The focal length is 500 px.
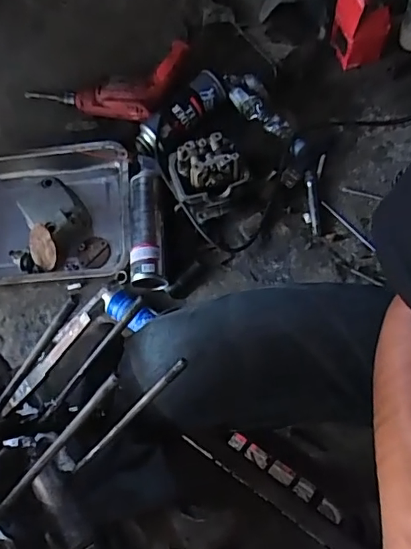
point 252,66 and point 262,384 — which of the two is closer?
point 262,384

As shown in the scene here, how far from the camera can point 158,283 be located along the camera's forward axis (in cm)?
88.2

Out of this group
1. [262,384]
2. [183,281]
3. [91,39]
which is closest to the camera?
[262,384]

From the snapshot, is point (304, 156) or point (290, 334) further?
point (304, 156)

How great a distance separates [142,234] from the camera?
87.4 cm

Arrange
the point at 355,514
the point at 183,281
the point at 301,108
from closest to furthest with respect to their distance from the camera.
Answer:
the point at 355,514 < the point at 183,281 < the point at 301,108

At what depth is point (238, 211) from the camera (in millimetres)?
917

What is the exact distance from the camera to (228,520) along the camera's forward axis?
0.40m

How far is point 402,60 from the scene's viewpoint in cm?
100.5

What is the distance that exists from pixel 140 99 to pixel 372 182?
0.44 m

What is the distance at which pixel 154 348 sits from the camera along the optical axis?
1.396 ft

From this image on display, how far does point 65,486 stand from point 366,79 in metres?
0.94

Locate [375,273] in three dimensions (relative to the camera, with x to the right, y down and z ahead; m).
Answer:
(0.293, 0.001, 0.865)

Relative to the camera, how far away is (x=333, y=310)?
1.595 feet

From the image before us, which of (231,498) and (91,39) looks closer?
(231,498)

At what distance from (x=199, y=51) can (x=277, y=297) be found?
68.8 centimetres

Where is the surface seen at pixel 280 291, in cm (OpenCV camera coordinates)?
(7.6, 1.8, 50.7)

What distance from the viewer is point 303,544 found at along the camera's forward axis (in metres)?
0.47

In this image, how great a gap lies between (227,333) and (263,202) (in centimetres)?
53.6

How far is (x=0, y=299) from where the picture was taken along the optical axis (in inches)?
37.06

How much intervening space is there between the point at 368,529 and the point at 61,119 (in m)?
0.91

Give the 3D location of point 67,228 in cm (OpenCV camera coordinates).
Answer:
(-25.1, -8.0, 93.2)
